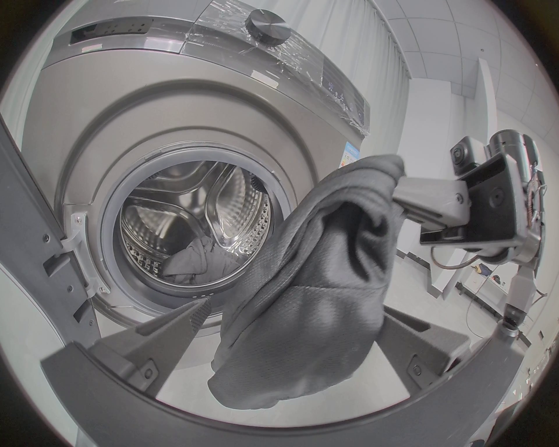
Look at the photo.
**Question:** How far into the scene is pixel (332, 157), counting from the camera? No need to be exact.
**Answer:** about 27 centimeters

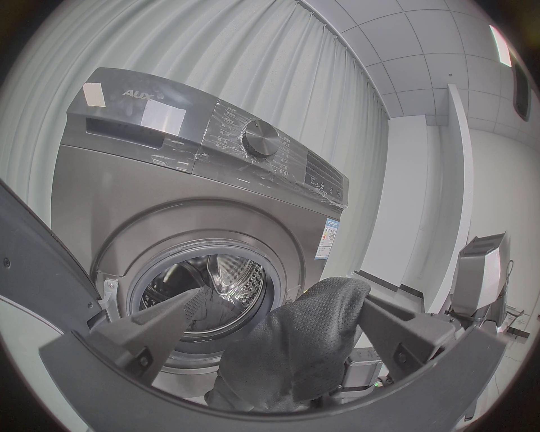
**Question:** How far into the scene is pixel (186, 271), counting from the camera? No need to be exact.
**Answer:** about 49 centimeters

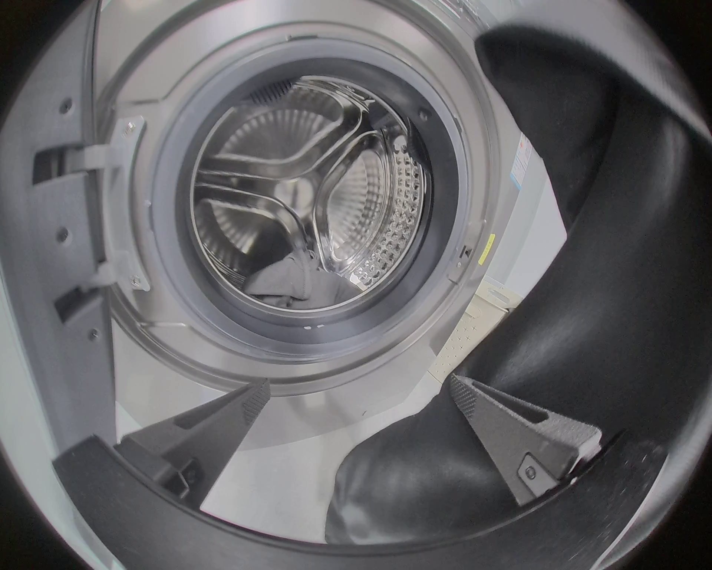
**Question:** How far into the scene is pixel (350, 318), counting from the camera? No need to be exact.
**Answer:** about 30 centimeters

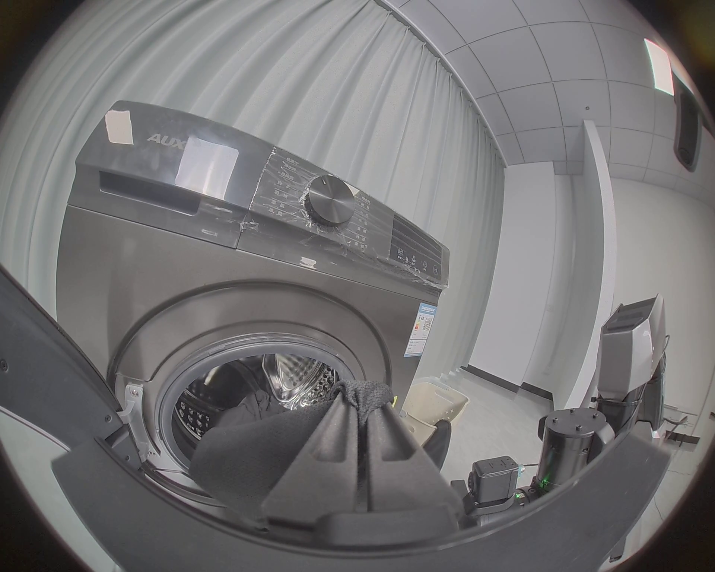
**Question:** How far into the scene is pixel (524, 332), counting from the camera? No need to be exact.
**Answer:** about 170 centimeters

